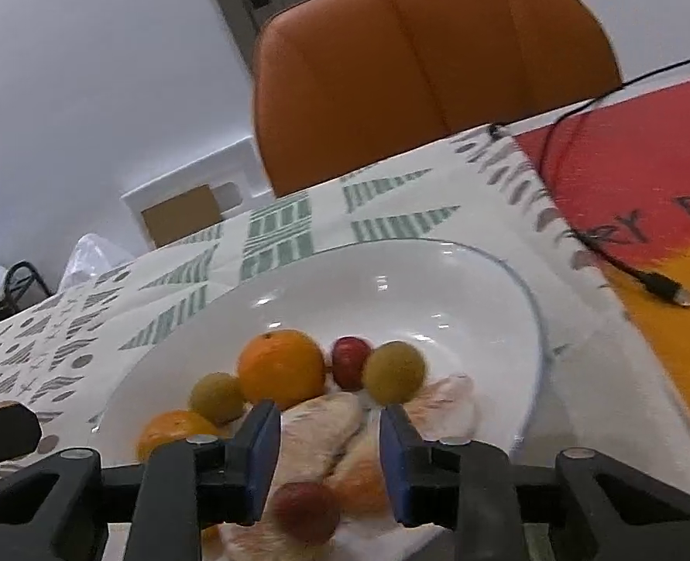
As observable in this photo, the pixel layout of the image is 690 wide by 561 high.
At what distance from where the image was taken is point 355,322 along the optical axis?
29.1 centimetres

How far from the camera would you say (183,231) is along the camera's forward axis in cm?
176.0

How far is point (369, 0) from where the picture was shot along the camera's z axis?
0.714 m

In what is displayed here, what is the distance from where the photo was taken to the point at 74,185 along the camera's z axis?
173.1cm

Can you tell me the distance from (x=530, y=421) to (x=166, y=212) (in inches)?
67.10

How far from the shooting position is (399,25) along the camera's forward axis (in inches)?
28.19

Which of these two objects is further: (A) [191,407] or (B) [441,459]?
(A) [191,407]

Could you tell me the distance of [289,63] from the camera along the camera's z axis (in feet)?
2.250

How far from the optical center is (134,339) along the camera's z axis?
15.66 inches

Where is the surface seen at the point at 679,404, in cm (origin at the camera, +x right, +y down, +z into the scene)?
(11.5, 4.2, 17.2)

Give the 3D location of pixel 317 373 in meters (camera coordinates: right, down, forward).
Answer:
(-0.012, 0.041, 0.254)

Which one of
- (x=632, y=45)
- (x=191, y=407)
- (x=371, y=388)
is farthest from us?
(x=632, y=45)

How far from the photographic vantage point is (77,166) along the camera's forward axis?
1700 millimetres

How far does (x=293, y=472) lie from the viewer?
0.214 metres

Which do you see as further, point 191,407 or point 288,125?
point 288,125

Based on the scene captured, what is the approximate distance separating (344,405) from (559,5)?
63.3cm

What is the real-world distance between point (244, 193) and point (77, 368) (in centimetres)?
139.3

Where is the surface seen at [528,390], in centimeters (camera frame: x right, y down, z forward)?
(5.9, 3.5, 17.8)

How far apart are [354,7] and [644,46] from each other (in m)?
0.742

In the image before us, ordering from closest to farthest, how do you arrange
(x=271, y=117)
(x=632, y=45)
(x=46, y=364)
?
(x=46, y=364) → (x=271, y=117) → (x=632, y=45)

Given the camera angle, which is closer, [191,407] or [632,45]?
[191,407]

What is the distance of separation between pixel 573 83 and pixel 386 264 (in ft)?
1.713

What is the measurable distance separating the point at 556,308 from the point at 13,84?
1.851 meters
